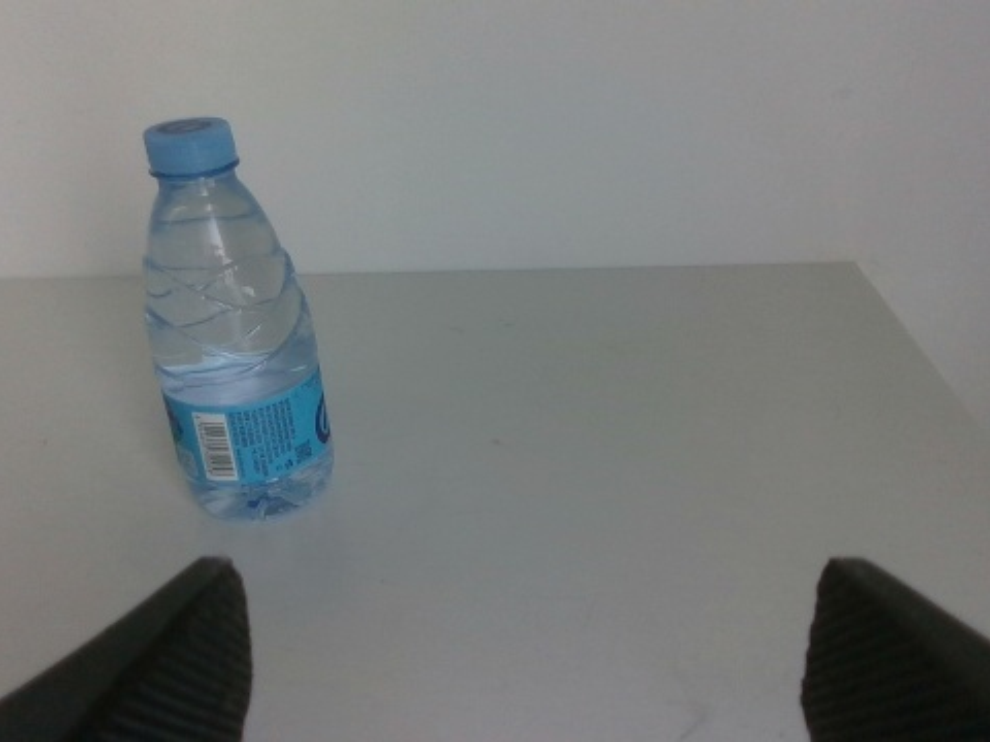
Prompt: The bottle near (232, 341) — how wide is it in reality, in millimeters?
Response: 63

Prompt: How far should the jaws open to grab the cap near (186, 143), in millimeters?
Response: 31

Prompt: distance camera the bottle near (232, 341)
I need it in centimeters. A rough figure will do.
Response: 37

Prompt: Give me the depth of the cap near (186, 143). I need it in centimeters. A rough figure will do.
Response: 33

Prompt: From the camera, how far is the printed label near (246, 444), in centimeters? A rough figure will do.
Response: 39

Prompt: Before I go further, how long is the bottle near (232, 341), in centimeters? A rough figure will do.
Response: 17

